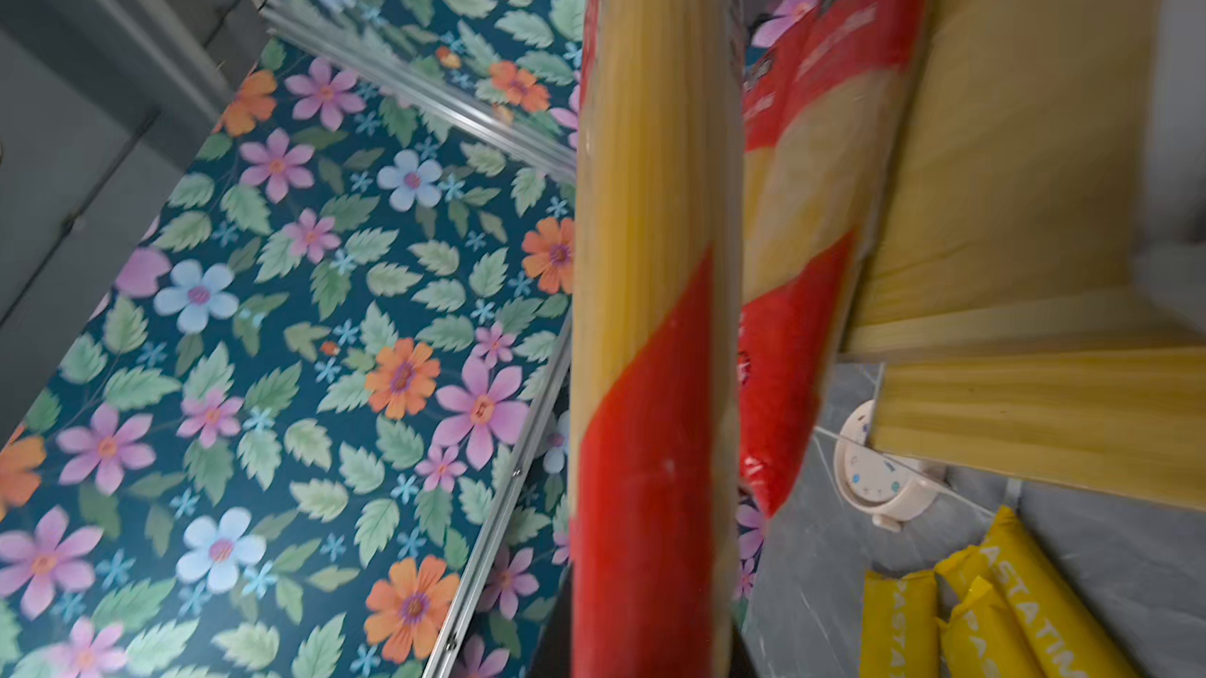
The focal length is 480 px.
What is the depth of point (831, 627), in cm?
55.3
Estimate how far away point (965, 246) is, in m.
0.159
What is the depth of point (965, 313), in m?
0.152
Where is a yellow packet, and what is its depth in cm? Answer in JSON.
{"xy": [900, 642], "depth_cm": 44.8}
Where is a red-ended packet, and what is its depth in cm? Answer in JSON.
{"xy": [806, 225], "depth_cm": 21.2}
